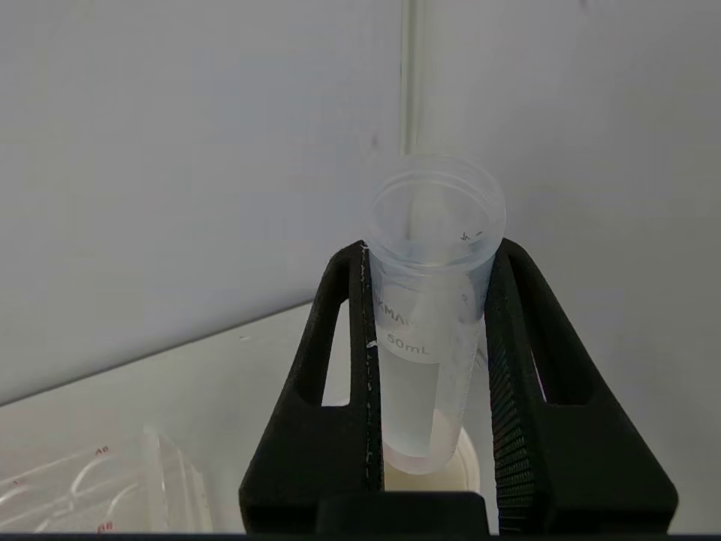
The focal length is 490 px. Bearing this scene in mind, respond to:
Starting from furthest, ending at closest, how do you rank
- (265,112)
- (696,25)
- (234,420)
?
(234,420)
(265,112)
(696,25)

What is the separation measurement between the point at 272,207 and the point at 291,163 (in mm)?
34

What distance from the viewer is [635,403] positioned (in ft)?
0.642

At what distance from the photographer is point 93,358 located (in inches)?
13.58

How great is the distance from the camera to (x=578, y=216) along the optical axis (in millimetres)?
194

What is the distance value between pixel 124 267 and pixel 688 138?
0.964 ft

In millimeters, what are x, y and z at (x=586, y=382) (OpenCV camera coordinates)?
(51, 25, 107)

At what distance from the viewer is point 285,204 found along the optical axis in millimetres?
321

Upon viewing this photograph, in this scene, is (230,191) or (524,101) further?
(230,191)

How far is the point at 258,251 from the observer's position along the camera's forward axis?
33.9 cm

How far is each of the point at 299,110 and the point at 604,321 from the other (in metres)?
0.193

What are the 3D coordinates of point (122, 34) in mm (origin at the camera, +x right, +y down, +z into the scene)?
(-104, -103, 219)

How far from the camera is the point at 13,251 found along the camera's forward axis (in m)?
0.270

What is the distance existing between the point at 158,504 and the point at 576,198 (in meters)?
0.223

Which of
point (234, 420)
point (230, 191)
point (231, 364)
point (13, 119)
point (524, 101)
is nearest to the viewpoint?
point (524, 101)

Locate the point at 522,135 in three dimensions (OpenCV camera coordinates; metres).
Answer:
(0.071, -0.059, 0.211)

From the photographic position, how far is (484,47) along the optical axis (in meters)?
0.216

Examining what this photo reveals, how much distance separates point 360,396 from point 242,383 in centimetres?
24.7

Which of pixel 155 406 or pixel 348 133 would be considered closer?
pixel 348 133

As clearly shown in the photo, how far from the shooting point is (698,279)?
14.9 centimetres

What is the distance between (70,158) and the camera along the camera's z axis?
24.7 centimetres

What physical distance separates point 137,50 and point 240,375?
20.8cm

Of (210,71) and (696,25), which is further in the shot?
(210,71)
